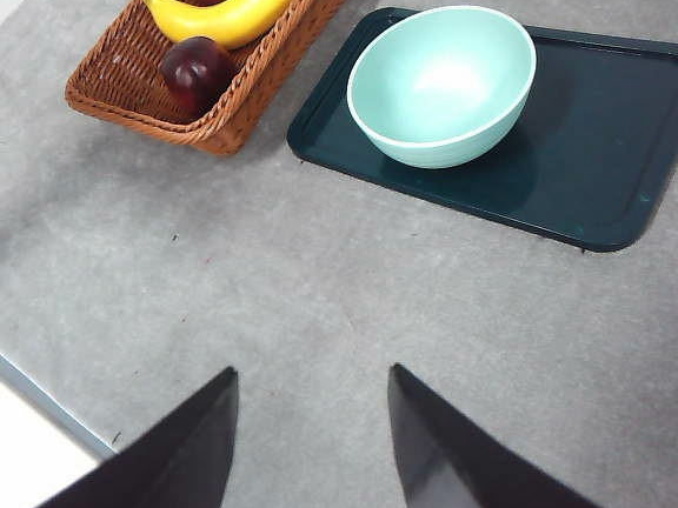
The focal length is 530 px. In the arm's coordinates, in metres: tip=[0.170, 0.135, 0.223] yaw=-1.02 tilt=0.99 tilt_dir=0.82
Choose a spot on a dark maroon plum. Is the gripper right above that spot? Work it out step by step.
Dark maroon plum: pixel (197, 72)
Where the gripper would land: (454, 502)
Error right in the picture ≈ -0.152 m
Error up in the picture ≈ 0.321 m
Picture right, in the arm's axes = (cos(yaw), sin(yaw)) = (cos(-1.02), sin(-1.02)) = (0.523, -0.852)
Picture up, in the arm's axes = (-sin(yaw), cos(yaw)) = (0.852, 0.523)
Move = error right × picture right + error up × picture up = -0.152 × (0.523, -0.852) + 0.321 × (0.852, 0.523) = (0.194, 0.297) m
New position = tip + move = (0.170, 0.135) + (0.194, 0.297) = (0.364, 0.432) m
Length of the move = √(0.194² + 0.297²) = 0.355 m
Lined up (within 0.02 m)? 0.355 ≥ 0.02, so no
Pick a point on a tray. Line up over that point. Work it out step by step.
Tray: pixel (596, 152)
Where the gripper would land: (454, 502)
Error right in the picture ≈ 0.120 m
Error up in the picture ≈ 0.201 m
Picture right, in the arm's axes = (cos(yaw), sin(yaw)) = (cos(-1.02), sin(-1.02)) = (0.523, -0.852)
Picture up, in the arm's axes = (-sin(yaw), cos(yaw)) = (0.852, 0.523)
Move = error right × picture right + error up × picture up = 0.120 × (0.523, -0.852) + 0.201 × (0.852, 0.523) = (0.234, 0.003) m
New position = tip + move = (0.170, 0.135) + (0.234, 0.003) = (0.404, 0.138) m
Length of the move = √(0.234² + 0.003²) = 0.234 m
Lined up already (within 0.02 m)? 0.234 ≥ 0.02, so no
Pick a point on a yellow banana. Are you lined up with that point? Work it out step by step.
Yellow banana: pixel (233, 14)
Where the gripper would land: (454, 502)
Error right in the picture ≈ -0.125 m
Error up in the picture ≈ 0.389 m
Picture right, in the arm's axes = (cos(yaw), sin(yaw)) = (cos(-1.02), sin(-1.02)) = (0.523, -0.852)
Picture up, in the arm's axes = (-sin(yaw), cos(yaw)) = (0.852, 0.523)
Move = error right × picture right + error up × picture up = -0.125 × (0.523, -0.852) + 0.389 × (0.852, 0.523) = (0.266, 0.310) m
New position = tip + move = (0.170, 0.135) + (0.266, 0.310) = (0.436, 0.445) m
Length of the move = √(0.266² + 0.310²) = 0.408 m
Lined up (within 0.02 m)? 0.408 ≥ 0.02, so no
